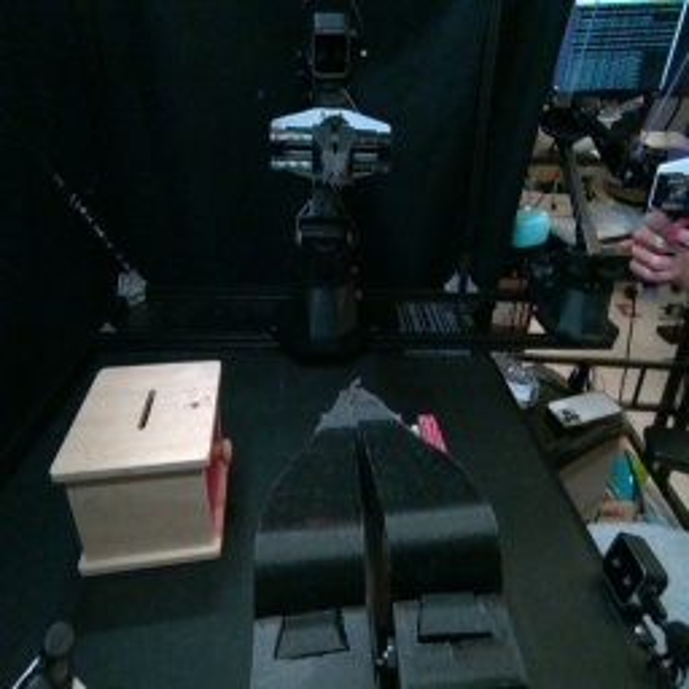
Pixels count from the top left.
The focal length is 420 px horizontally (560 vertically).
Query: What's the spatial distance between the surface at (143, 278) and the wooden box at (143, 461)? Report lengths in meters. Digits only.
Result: 0.690
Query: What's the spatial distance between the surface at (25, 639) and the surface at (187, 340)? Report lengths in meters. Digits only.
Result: 0.473
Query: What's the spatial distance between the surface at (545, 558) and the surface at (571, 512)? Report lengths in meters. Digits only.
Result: 0.083
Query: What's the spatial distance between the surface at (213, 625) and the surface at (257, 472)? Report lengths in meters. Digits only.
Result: 0.181
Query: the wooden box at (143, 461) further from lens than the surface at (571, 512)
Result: No.
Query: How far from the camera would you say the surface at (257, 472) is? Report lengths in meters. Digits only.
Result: 0.598
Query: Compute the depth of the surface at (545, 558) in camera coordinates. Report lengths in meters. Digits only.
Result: 0.507
